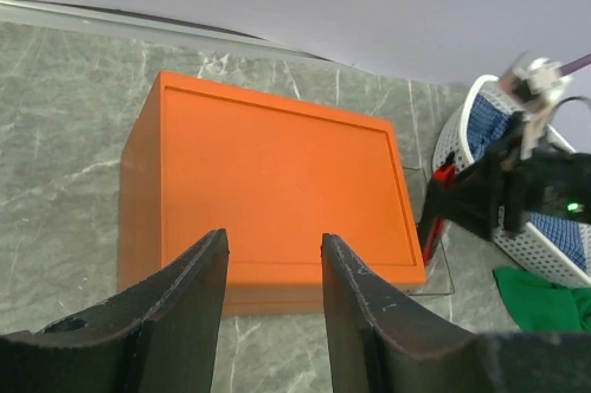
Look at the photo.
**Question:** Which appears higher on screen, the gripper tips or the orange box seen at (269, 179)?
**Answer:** the orange box seen at (269, 179)

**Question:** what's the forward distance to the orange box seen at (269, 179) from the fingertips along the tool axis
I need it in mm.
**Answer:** 155

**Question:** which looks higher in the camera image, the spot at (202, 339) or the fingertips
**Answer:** the fingertips

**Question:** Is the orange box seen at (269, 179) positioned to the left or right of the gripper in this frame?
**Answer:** left

